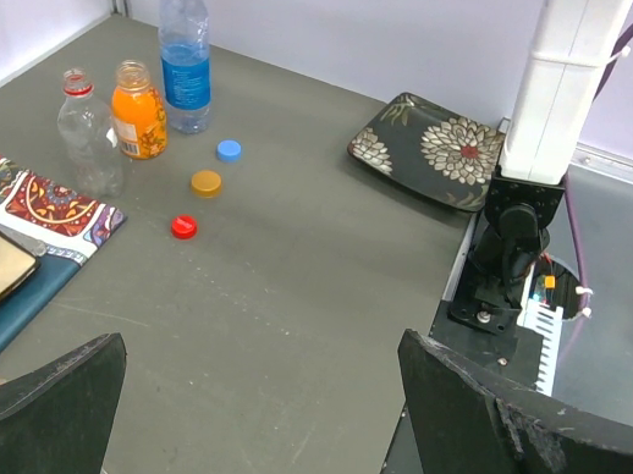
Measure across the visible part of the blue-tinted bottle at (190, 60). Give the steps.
Real size ≈ 5.9 cm
Endpoints: (163, 61), (210, 60)
Apparent size = √((210 − 163)² + (61 − 60)²) = 47 px
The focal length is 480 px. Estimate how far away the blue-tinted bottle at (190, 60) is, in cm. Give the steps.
Depth = focal length × real size / apparent size = 480 × 5.9 / 47 = 60.3 cm
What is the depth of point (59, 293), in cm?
51.1
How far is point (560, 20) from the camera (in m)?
0.35
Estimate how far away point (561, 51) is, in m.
0.36
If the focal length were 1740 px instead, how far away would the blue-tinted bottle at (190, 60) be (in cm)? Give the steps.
Depth = focal length × real size / apparent size = 1740 × 5.9 / 47 = 218.4 cm
